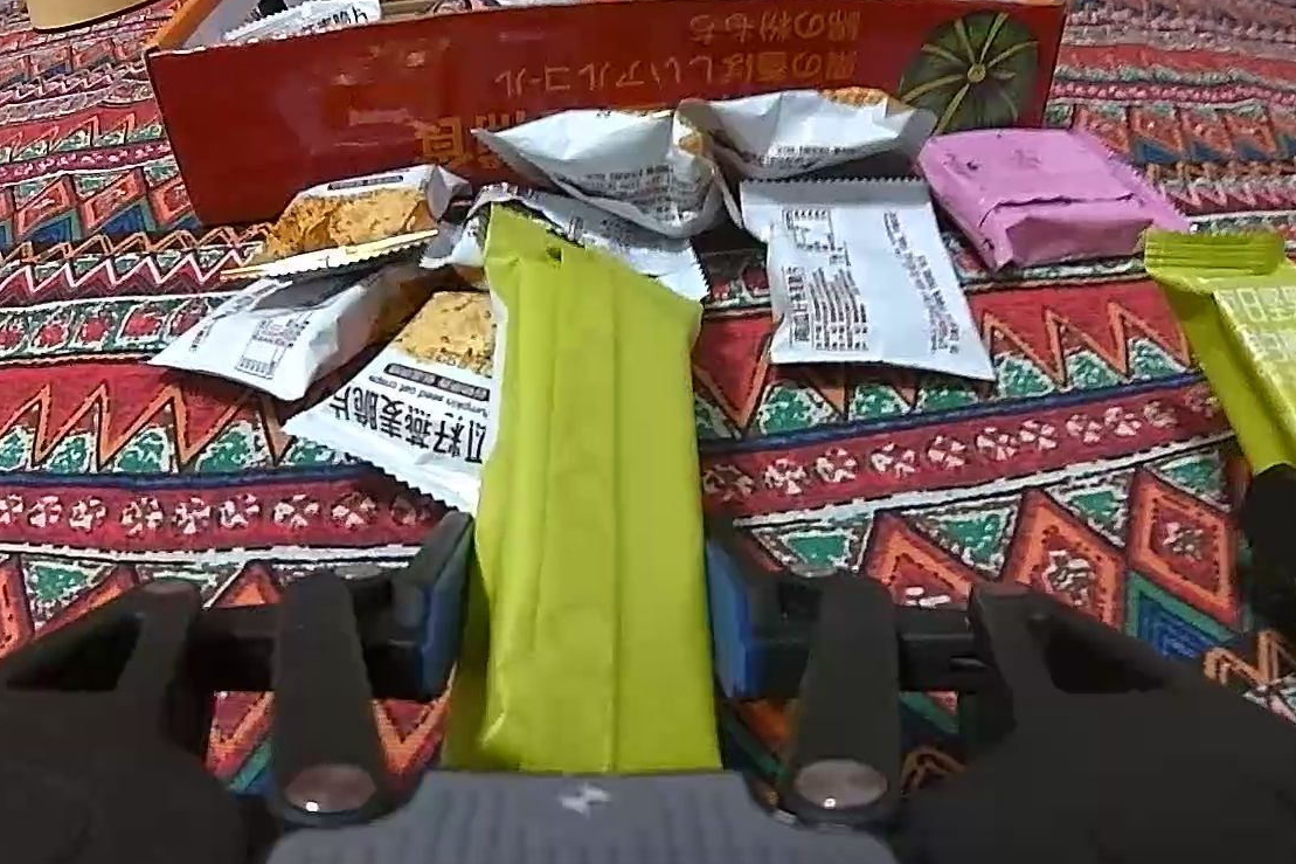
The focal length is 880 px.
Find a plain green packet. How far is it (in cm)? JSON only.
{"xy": [586, 658], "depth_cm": 12.1}
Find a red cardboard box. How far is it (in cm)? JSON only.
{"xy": [267, 119], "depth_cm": 27.4}
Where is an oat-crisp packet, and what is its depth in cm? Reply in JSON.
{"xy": [416, 410], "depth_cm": 18.4}
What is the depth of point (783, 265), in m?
0.243
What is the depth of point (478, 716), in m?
0.118
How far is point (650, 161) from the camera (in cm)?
24.4
